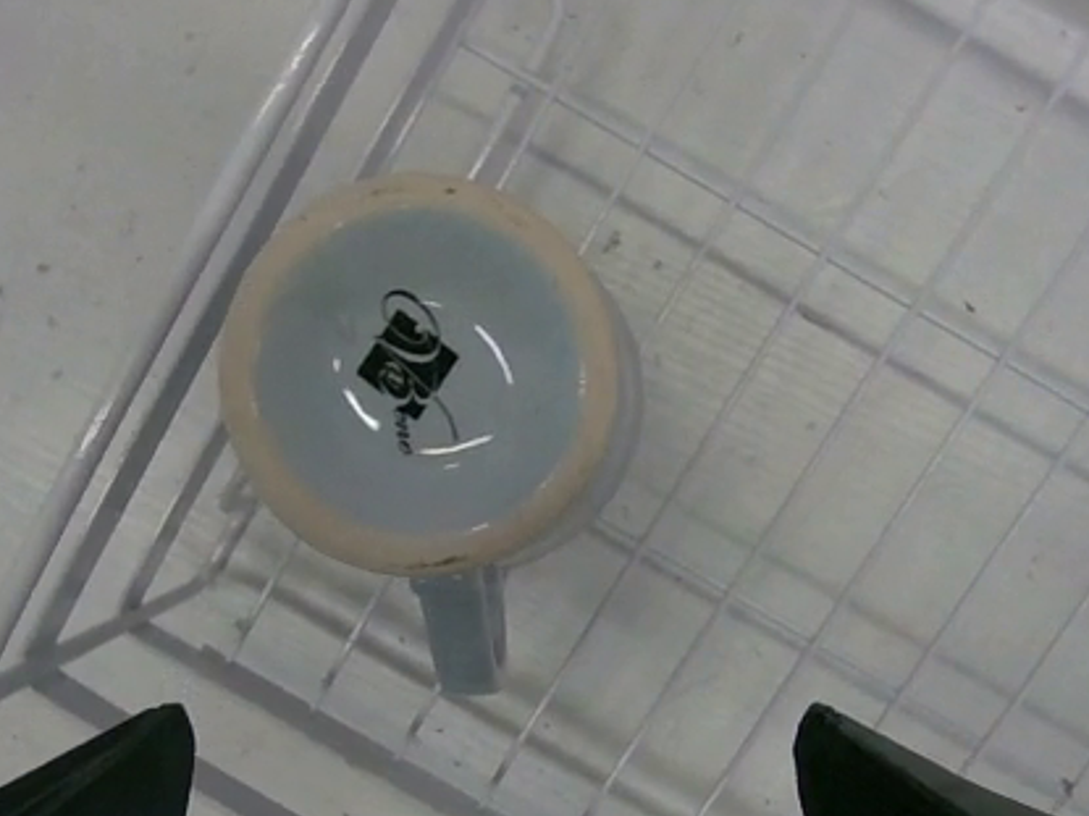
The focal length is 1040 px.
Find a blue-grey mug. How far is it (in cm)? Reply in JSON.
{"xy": [434, 373], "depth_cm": 17.6}
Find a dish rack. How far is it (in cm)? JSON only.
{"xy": [935, 203], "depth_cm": 29.2}
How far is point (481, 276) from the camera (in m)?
0.17
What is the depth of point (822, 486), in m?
0.31
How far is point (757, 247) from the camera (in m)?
0.30
